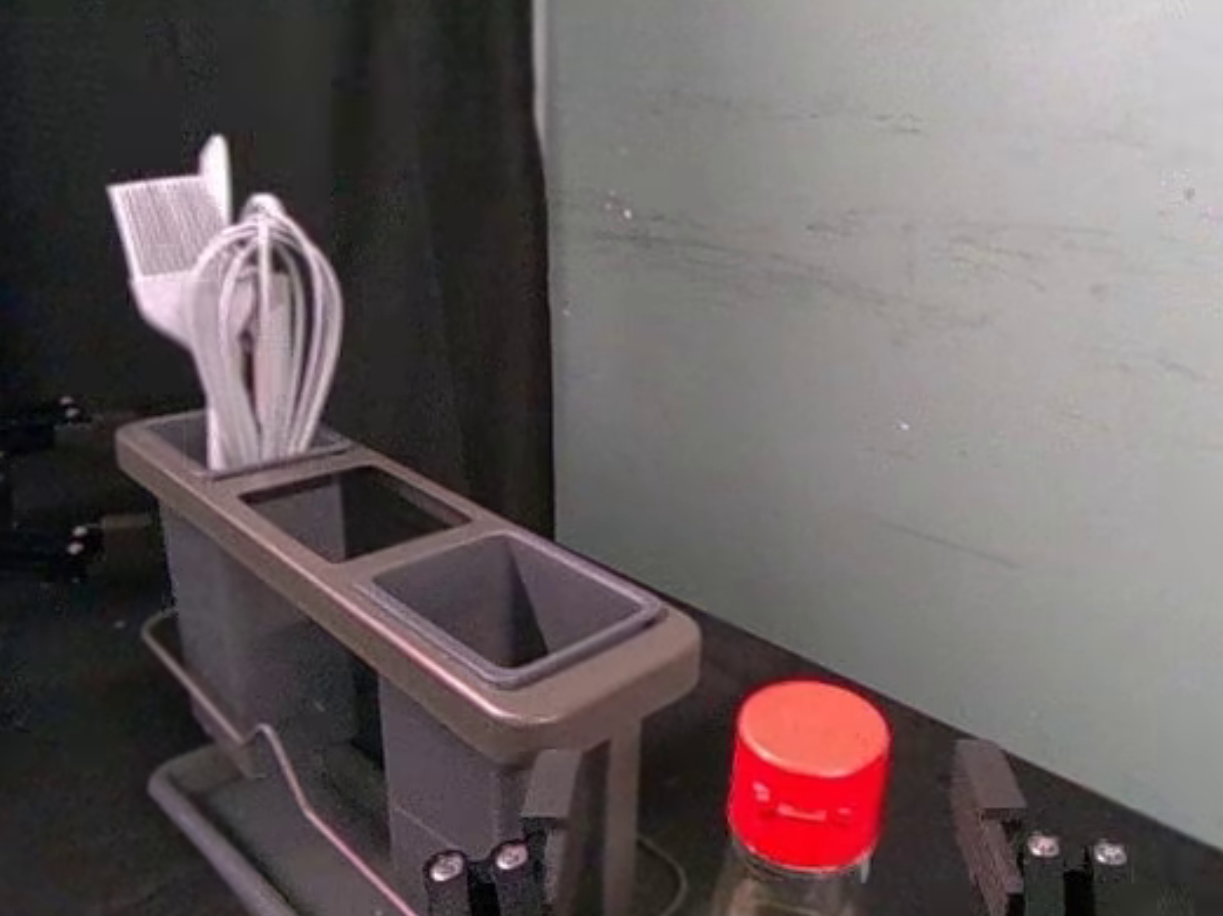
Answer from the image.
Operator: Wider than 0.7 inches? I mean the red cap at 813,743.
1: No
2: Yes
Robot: 2: Yes
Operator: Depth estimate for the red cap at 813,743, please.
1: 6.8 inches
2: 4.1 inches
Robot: 1: 6.8 inches
